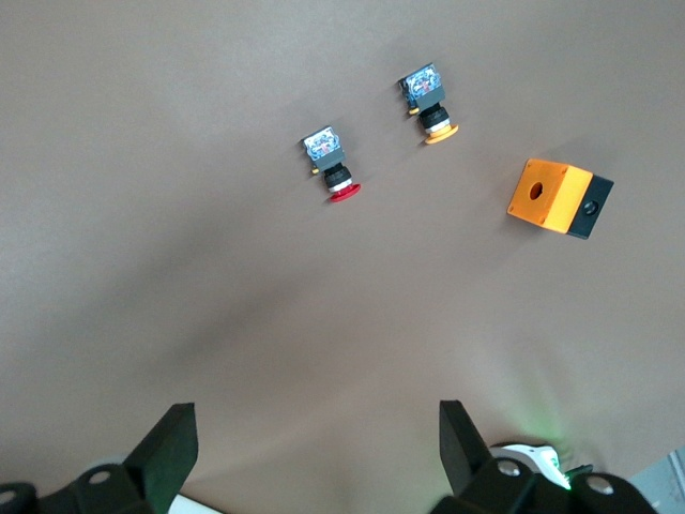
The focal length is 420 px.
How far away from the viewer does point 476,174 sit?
505 millimetres

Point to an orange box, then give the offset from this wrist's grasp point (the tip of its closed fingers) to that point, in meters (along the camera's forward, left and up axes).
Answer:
[559,195], offset (0.288, -0.246, 0.129)

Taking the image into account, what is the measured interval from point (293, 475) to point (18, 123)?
551mm

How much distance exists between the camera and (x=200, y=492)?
0.583 m

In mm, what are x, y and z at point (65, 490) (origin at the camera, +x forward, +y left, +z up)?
(100, 68, -56)

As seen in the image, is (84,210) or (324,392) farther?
(324,392)

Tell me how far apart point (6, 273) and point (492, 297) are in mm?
582

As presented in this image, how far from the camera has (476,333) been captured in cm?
58.5

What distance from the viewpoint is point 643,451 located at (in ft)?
2.441

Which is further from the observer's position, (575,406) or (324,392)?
(575,406)

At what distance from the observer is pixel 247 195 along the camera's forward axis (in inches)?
18.19

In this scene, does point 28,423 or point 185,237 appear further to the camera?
point 28,423

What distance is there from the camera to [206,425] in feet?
1.801

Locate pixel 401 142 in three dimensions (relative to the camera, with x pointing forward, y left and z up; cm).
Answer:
(47.5, -6.5, 13.3)

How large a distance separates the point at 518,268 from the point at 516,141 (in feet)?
0.554

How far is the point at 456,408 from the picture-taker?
0.455 feet

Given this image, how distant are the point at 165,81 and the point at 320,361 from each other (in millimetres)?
373

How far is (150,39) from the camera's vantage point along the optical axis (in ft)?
1.295
